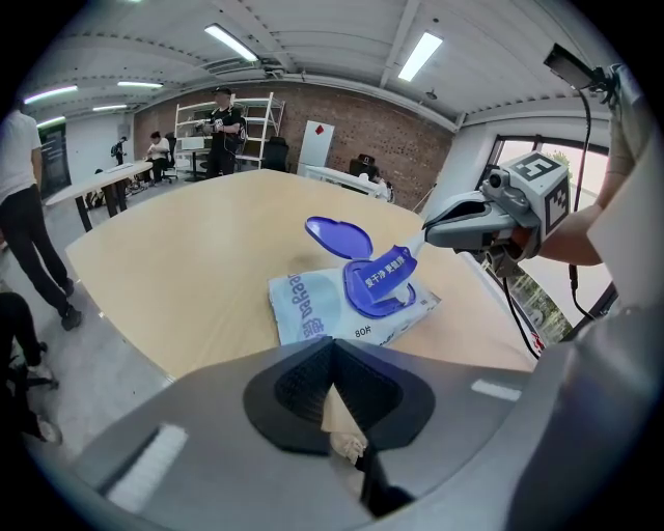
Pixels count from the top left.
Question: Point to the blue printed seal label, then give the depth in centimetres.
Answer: column 379, row 275, 15.7 cm

